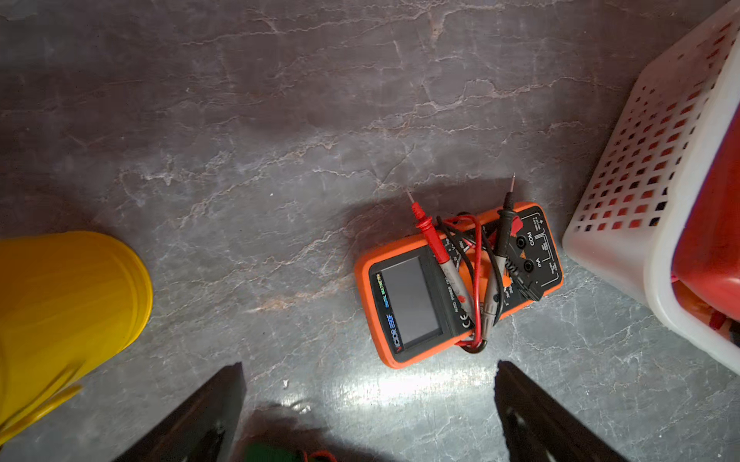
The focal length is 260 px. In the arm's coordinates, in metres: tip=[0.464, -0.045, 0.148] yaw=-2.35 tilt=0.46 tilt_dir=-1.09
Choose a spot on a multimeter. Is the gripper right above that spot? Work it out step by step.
Multimeter: at (420, 321)
Where the gripper would land: (345, 287)
Error right in the image ≈ 0.052 m
Error up in the image ≈ -0.015 m
Image right, in the arm's axes = (cos(yaw), sin(yaw)) = (cos(-2.35), sin(-2.35)) = (-0.703, -0.711)
Image up, in the arm's axes = (-sin(yaw), cos(yaw)) = (0.711, -0.703)
Move = error right · image right + error up · image up = 0.052 · (-0.703, -0.711) + (-0.015) · (0.711, -0.703) = (-0.047, -0.026) m
New position = tip + move = (0.464, -0.045) + (-0.047, -0.026) = (0.417, -0.071) m
Distance to move = √((-0.047)² + (-0.026)²) = 0.054 m
Lined up (within 0.02 m)? 0.054 ≥ 0.02, so no
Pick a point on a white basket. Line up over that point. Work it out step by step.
White basket: at (623, 233)
Where the gripper would land: (345, 287)
Error right in the image ≈ 0.190 m
Error up in the image ≈ 0.043 m
Image right, in the arm's axes = (cos(yaw), sin(yaw)) = (cos(-2.35), sin(-2.35)) = (-0.703, -0.711)
Image up, in the arm's axes = (-sin(yaw), cos(yaw)) = (0.711, -0.703)
Move = error right · image right + error up · image up = 0.190 · (-0.703, -0.711) + 0.043 · (0.711, -0.703) = (-0.103, -0.165) m
New position = tip + move = (0.464, -0.045) + (-0.103, -0.165) = (0.361, -0.210) m
Distance to move = √((-0.103)² + (-0.165)²) = 0.195 m
Lined up before moving (within 0.02 m)? 0.195 ≥ 0.02, so no
